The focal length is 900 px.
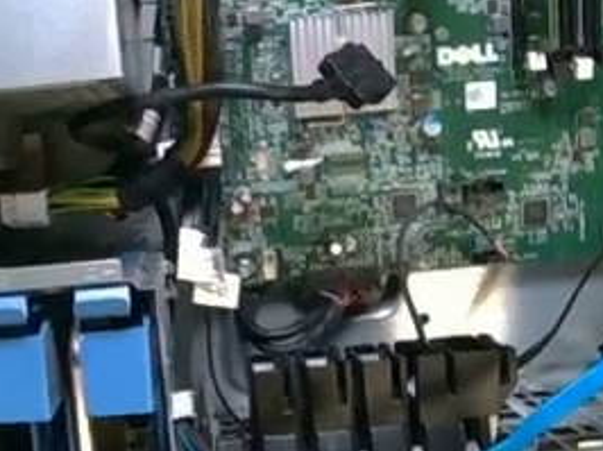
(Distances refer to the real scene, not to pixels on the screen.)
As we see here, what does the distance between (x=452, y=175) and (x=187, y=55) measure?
0.149 m

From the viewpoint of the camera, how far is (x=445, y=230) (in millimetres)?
416

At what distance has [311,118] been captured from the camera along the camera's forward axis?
0.401 meters

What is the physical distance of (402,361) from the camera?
13.40 inches

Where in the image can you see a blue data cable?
(545, 424)

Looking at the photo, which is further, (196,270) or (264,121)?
(264,121)

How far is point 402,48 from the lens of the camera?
1.332 ft

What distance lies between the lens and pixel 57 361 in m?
0.276

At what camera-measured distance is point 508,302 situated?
438 millimetres

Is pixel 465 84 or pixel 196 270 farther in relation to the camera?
pixel 465 84

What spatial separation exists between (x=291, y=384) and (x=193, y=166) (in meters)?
0.090

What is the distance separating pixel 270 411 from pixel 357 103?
0.117 metres

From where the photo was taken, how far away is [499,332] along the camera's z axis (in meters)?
0.438

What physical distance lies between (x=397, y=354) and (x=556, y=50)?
0.150 meters

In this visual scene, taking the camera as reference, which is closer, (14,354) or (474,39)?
(14,354)

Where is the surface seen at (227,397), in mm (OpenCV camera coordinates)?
(-35, 81, 414)

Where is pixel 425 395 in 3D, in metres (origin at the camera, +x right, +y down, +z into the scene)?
(0.046, 0.064, 0.341)

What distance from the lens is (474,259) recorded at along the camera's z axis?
0.416 m
